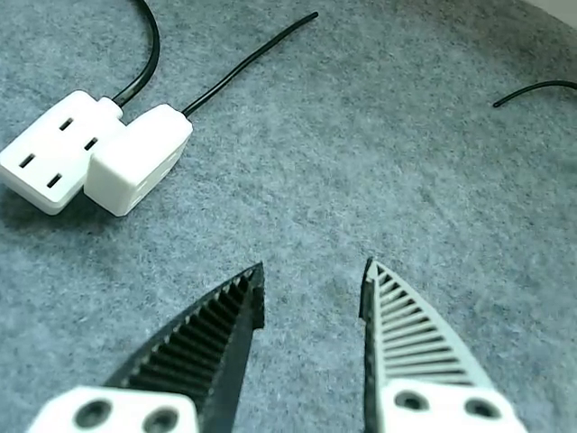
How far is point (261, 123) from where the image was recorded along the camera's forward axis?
226mm

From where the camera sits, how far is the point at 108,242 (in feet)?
0.58

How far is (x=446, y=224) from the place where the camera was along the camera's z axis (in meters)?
0.24

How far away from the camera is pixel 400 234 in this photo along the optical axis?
22.7 centimetres

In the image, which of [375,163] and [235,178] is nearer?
[235,178]

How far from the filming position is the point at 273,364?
18.0 centimetres

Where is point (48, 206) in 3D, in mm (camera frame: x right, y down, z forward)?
(-96, -4, 164)

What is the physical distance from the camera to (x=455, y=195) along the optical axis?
0.25m

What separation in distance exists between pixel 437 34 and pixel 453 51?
0.057 feet

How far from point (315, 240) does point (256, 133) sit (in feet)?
0.22

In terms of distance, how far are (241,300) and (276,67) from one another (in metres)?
0.17

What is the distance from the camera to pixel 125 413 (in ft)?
0.23

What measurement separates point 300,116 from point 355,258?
8.8 centimetres

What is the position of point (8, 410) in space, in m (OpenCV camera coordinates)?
(-0.101, 0.070, 0.146)

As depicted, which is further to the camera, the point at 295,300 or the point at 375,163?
the point at 375,163

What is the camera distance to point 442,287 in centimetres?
22.2

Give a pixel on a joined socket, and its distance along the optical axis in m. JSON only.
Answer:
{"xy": [49, 153], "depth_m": 0.163}

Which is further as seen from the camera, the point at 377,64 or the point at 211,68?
the point at 377,64
